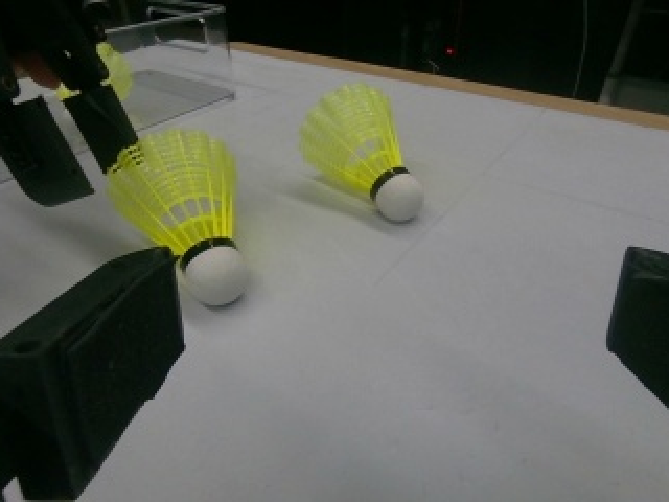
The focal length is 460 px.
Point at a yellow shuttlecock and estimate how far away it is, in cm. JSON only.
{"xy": [350, 147], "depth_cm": 25.6}
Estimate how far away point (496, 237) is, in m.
0.246
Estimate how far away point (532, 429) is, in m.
0.155
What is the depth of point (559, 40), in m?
1.432
